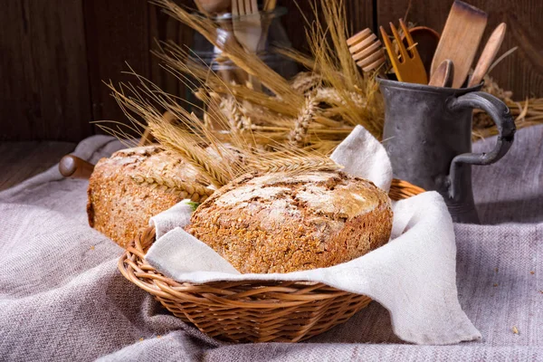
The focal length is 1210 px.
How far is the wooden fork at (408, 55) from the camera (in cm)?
123.3
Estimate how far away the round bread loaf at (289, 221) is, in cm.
101.9
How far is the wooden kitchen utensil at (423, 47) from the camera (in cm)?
129.5
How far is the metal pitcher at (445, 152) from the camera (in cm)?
121.8
